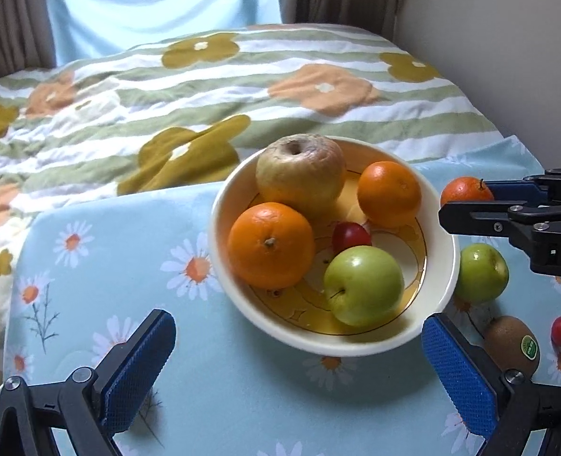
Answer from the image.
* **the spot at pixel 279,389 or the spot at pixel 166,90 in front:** the spot at pixel 279,389
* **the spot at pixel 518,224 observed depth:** 3.9 inches
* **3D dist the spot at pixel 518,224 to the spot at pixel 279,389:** 7.0 inches
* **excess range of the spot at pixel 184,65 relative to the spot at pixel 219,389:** 23.1 inches
